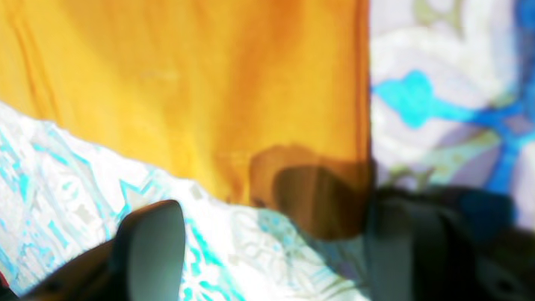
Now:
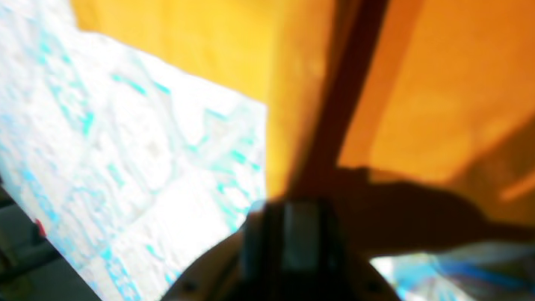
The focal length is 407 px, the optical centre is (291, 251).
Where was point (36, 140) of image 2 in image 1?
out of view
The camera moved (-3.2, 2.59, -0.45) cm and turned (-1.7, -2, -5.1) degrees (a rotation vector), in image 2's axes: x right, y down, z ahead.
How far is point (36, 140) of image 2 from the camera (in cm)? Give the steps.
In image 1: out of view, so can't triangulate
Depth ≈ 50.3 cm
